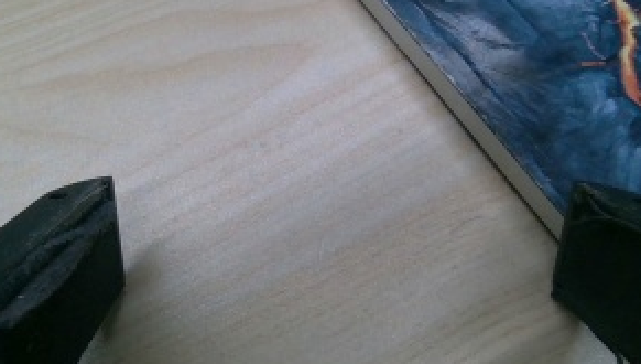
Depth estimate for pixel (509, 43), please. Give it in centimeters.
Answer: Roughly 11.7 cm from the viewpoint.
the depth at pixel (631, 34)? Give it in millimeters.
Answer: Roughly 118 mm from the viewpoint.
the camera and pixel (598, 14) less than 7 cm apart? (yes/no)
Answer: no
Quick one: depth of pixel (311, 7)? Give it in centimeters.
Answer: Roughly 13.2 cm from the viewpoint.
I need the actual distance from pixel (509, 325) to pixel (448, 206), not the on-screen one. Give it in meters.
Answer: About 0.027 m apart.
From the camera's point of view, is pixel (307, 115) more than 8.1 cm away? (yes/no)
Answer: yes
